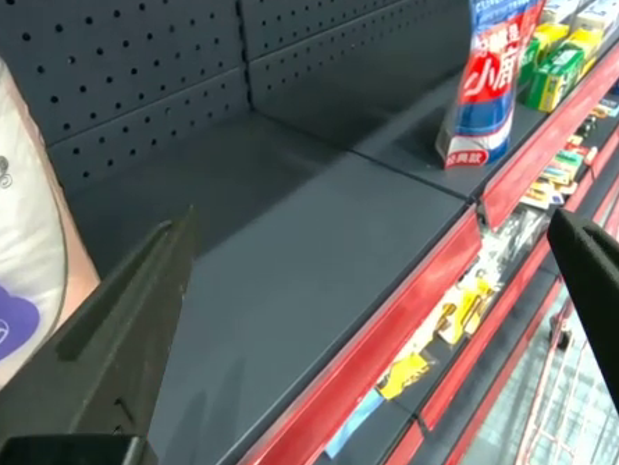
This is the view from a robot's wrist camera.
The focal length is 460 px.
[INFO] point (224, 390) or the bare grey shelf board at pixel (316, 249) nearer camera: Point (224, 390).
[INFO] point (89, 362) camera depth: 8.2 cm.
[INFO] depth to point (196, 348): 32.6 cm.
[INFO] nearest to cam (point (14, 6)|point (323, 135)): Point (14, 6).
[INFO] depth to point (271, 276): 37.1 cm.
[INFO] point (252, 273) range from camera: 37.5 cm.
